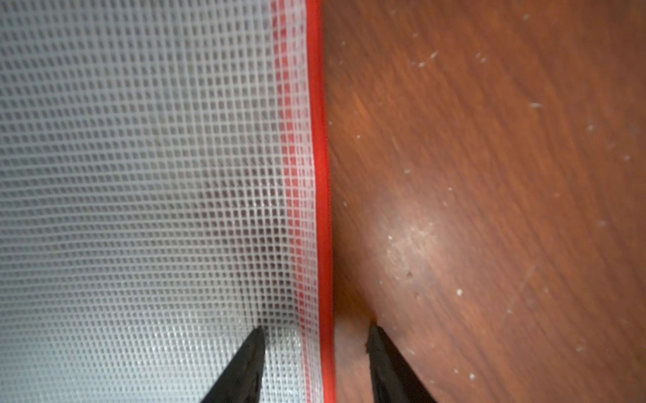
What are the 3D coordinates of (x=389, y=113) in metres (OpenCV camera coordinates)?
(0.023, -0.028, 0.075)

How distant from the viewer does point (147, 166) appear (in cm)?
7.9

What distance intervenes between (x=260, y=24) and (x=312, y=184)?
0.159 feet

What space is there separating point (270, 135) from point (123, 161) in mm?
52

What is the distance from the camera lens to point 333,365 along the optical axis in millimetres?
95

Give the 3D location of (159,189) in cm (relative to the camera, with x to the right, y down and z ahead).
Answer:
(-5.8, -0.5, 8.1)

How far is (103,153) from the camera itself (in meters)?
0.08

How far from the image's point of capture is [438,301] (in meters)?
0.09

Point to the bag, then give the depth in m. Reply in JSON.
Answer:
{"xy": [140, 174], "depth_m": 0.080}

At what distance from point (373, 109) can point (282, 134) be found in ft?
0.10

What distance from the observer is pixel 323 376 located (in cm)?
9.6

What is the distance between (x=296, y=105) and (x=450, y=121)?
5.2 centimetres

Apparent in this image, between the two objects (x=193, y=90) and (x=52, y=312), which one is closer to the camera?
(x=193, y=90)

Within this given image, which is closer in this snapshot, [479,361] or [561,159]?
[561,159]

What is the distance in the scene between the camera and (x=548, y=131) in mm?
75

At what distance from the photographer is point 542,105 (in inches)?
2.90

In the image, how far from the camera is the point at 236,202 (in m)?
0.08
